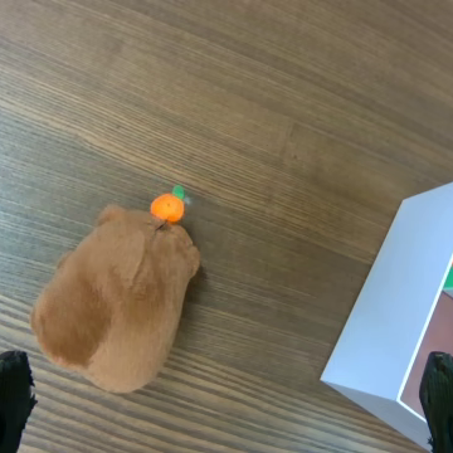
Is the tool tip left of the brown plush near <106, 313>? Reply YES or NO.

NO

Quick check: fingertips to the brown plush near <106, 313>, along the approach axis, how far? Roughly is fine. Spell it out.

one hundred four millimetres

